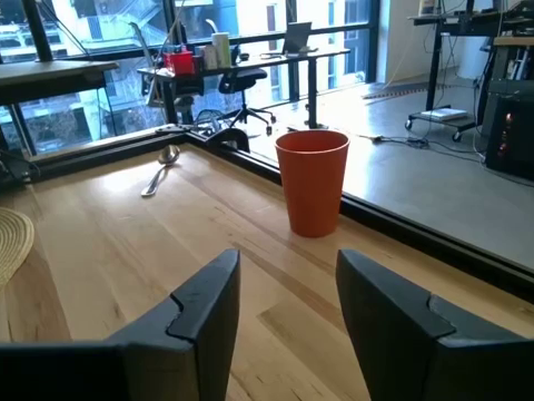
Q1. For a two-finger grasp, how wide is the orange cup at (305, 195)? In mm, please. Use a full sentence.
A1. The orange cup at (305, 195) is roughly 62 millimeters across.

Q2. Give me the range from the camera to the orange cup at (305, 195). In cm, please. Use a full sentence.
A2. In this image, the depth of the orange cup at (305, 195) is roughly 38.0 centimeters.

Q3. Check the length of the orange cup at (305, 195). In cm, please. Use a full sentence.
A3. A ruler laid along the orange cup at (305, 195) would read about 11.9 centimeters.

